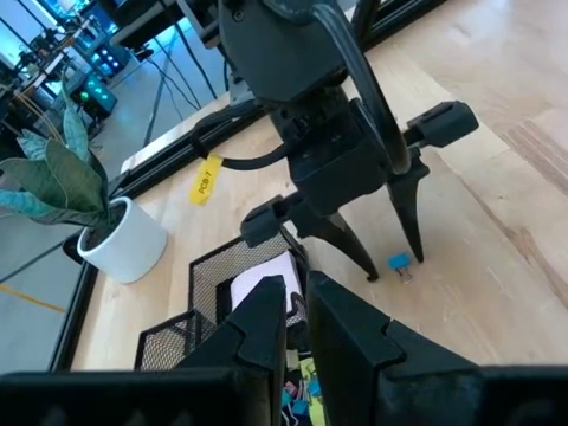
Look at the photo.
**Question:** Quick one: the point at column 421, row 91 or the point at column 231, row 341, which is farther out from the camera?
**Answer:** The point at column 421, row 91.

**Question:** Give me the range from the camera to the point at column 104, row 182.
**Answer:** Approximately 18.6 inches.

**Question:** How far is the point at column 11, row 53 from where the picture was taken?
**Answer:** Approximately 165.3 inches.

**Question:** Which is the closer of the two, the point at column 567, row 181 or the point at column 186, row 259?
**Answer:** The point at column 567, row 181.

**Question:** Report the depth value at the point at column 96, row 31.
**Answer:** Approximately 184.1 inches.

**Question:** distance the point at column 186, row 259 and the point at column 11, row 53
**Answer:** Approximately 203.3 inches.

